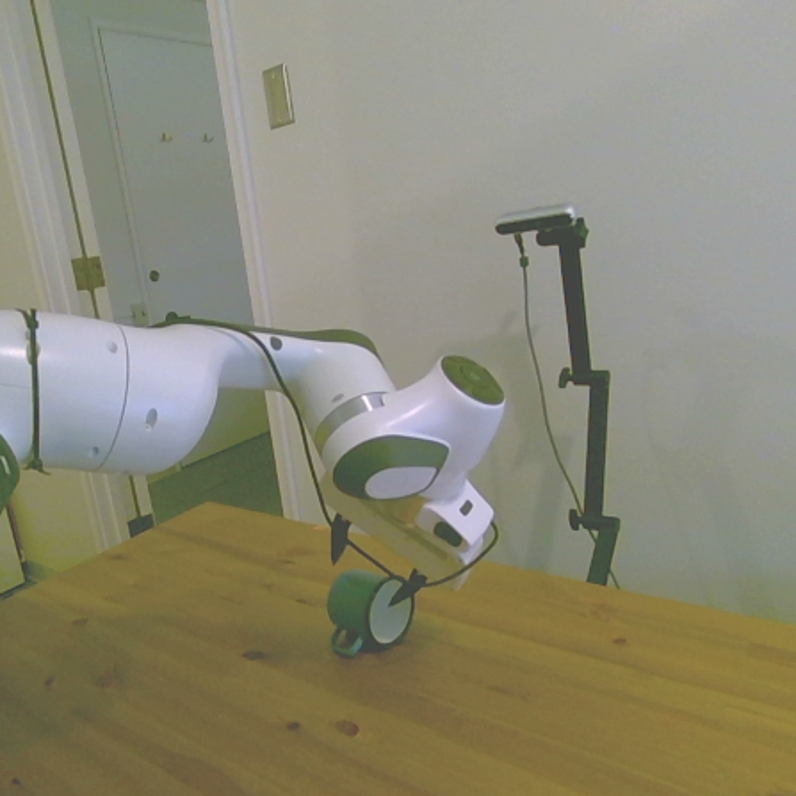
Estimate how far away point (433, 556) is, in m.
0.768
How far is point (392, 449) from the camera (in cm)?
61.1
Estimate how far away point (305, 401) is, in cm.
67.4
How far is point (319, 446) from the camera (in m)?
0.652
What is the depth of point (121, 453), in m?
0.477
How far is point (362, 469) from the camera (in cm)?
61.5
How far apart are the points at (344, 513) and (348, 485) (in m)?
0.198
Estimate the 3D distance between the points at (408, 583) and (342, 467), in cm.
26.4
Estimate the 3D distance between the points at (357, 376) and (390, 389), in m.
0.034
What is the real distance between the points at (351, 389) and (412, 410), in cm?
5.9
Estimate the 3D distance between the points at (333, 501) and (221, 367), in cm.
31.7
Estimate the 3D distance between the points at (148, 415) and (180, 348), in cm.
6.3
